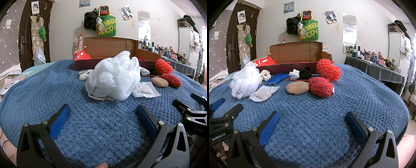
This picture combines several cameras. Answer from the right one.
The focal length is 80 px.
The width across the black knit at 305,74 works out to 3 cm.
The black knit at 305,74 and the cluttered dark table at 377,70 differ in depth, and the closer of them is the black knit.
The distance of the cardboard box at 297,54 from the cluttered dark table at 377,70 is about 93 cm.
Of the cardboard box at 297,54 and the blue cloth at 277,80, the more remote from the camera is the cardboard box.
